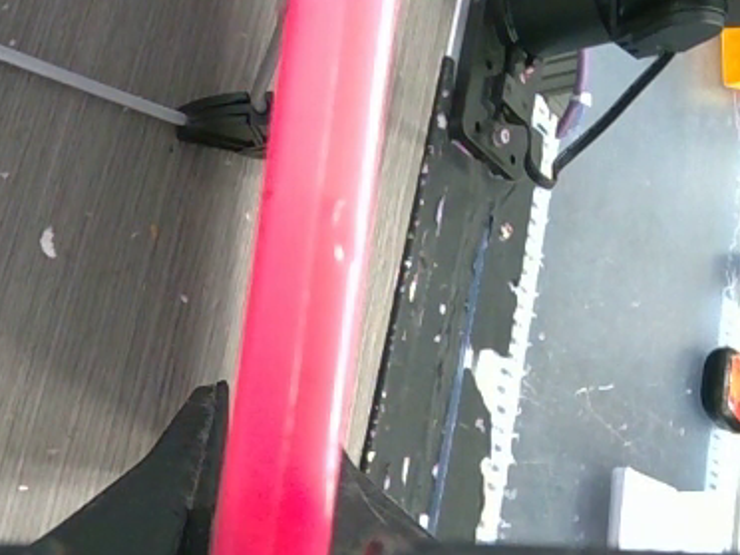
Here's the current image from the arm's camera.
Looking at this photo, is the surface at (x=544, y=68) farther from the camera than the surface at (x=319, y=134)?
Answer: Yep
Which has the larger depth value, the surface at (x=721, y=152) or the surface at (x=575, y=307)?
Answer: The surface at (x=721, y=152)
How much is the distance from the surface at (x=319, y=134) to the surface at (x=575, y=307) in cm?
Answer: Around 54.9 cm
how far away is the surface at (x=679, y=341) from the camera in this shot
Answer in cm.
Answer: Around 74.6 cm
